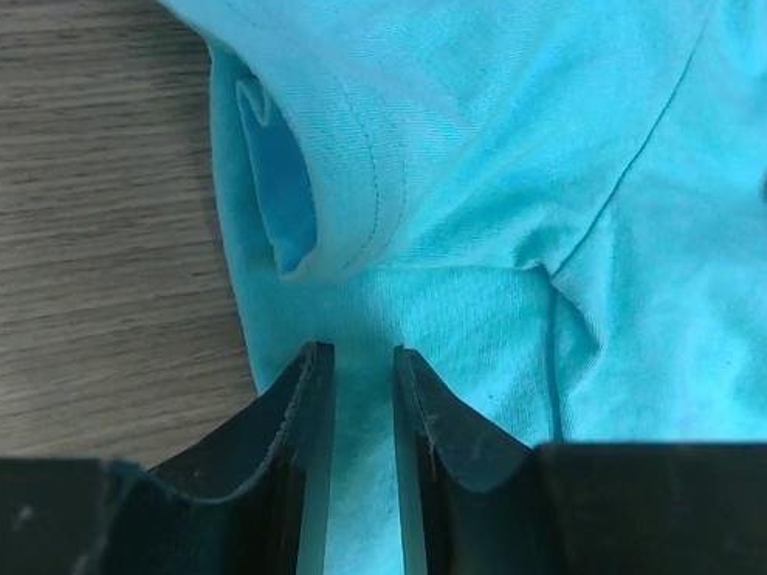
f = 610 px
From the end effector fingertips to the turquoise cloth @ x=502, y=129 it is 64mm.
